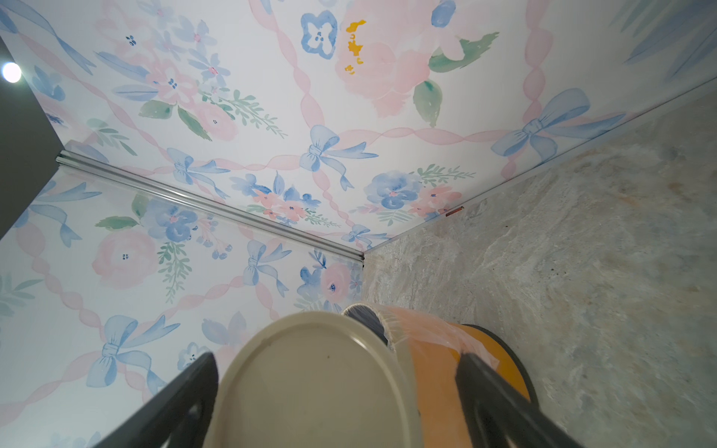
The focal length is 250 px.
What lateral offset do the fingertips have to make up to be aligned with the beige lid? Round it.
1 centimeter left

What depth does the camera see the beige lid at? Round it.
10 centimeters

